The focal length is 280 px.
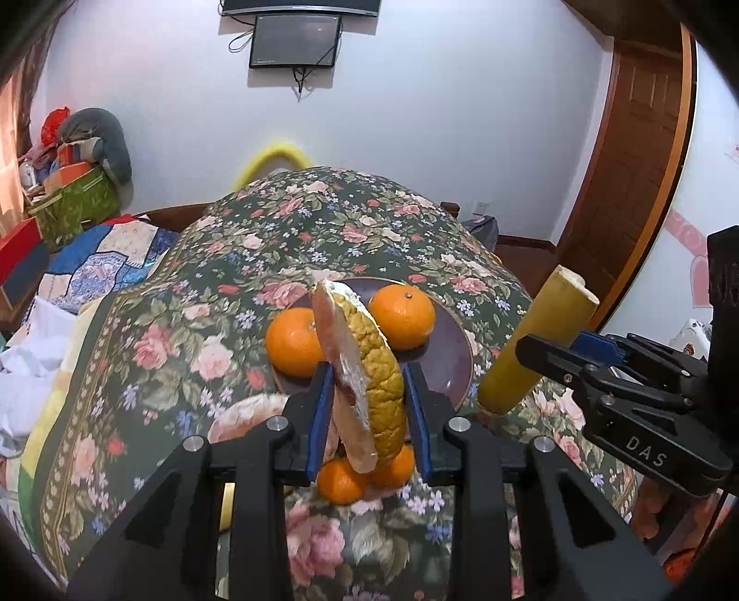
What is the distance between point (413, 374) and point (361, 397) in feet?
0.074

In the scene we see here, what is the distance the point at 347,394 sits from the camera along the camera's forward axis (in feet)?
0.369

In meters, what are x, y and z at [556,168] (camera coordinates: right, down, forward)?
(1.358, -0.943, 1.581)

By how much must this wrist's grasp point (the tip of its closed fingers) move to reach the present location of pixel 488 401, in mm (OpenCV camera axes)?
(81, 35, 42)

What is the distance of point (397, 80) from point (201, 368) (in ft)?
4.842

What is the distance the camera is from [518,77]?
1123 mm

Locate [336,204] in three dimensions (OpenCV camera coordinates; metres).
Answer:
(-0.069, -0.190, 0.553)

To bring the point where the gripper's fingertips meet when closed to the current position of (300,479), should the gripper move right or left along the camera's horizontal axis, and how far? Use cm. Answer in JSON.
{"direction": "left", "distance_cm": 1.8}

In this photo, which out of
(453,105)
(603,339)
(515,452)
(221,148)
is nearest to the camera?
(515,452)

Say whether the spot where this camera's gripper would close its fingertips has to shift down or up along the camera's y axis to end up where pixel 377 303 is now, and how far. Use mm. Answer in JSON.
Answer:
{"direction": "up", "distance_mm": 30}

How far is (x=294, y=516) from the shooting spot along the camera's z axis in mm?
145

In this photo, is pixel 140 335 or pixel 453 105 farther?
pixel 453 105

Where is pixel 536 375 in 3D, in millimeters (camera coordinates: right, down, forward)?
(100, 46, 146)

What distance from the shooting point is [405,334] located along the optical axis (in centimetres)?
25.2

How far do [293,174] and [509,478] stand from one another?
68.5 centimetres

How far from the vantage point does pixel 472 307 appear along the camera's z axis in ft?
1.138

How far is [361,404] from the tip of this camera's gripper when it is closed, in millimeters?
24

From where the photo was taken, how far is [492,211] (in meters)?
1.752

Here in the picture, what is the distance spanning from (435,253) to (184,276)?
385 mm

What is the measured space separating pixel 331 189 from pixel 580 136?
2.073 m

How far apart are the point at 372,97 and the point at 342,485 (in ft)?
4.897

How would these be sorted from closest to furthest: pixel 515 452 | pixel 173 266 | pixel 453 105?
pixel 515 452, pixel 173 266, pixel 453 105

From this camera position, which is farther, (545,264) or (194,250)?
(545,264)

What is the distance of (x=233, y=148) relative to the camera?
45.59 inches

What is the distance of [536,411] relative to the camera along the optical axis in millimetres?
242

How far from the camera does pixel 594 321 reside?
107.0 centimetres

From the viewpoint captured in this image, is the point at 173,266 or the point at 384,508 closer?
the point at 384,508
